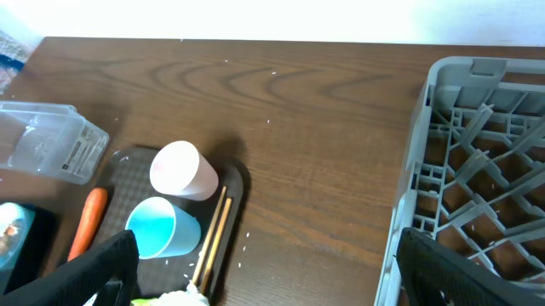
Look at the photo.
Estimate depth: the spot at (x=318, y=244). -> 36.5 cm.
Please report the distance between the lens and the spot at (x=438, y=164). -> 34.8 cm.
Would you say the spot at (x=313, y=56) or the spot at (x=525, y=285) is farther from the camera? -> The spot at (x=313, y=56).
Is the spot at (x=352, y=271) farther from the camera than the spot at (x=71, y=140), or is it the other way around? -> The spot at (x=71, y=140).
